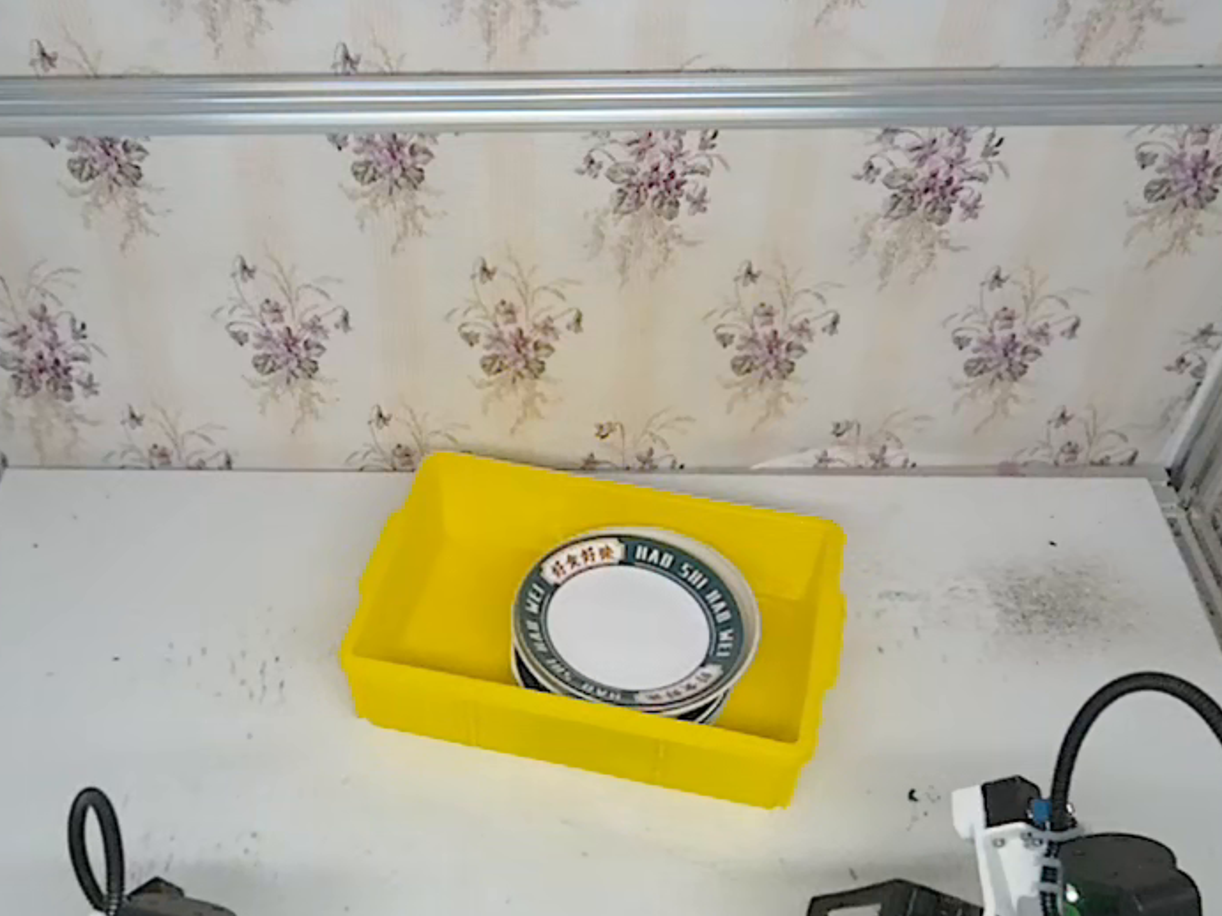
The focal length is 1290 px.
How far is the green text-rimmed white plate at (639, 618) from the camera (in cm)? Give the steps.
True size ≈ 19.6 cm
Opposite edges: (518, 593), (760, 642)
Apparent size = √((760 - 518)² + (642 - 593)²) = 247 px
Distance from the camera = focal length × true size / apparent size = 1290 × 19.6 / 247 = 102.4 cm
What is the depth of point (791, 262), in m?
1.142
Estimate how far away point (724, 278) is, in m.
1.159
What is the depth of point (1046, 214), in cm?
110.3
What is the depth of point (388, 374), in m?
1.213
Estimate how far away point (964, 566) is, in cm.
118.3
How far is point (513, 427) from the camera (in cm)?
125.1
